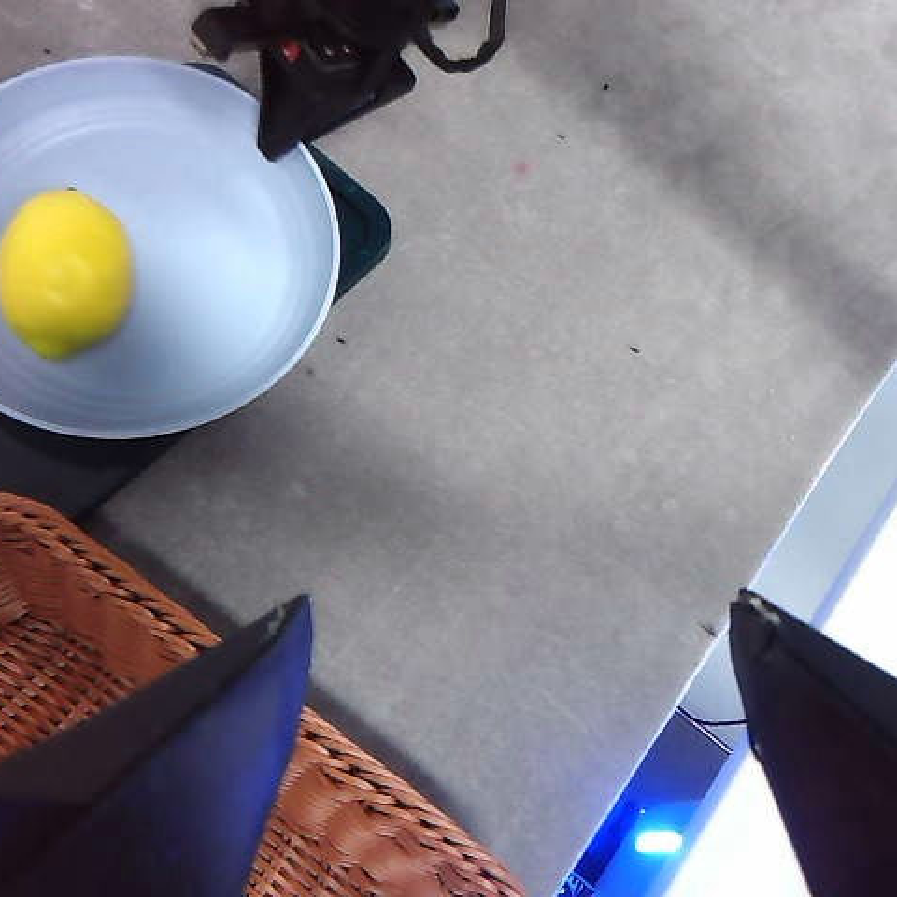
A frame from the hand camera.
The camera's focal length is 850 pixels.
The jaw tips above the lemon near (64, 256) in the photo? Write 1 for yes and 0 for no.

0.

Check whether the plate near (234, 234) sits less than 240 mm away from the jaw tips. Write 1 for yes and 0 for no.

0

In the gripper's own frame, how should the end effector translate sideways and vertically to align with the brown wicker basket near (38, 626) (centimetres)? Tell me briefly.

Go 21.8 cm left and 13.7 cm down.

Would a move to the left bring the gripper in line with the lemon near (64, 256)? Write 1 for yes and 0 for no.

1

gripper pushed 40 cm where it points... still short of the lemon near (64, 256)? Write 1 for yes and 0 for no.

0

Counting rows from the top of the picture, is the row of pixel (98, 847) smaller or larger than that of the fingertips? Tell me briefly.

The row number is larger for pixel (98, 847).

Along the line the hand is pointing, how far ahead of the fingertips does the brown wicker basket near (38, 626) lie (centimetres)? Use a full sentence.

Along the tool axis, the brown wicker basket near (38, 626) sits beyond the tool tip by 22.4 cm.

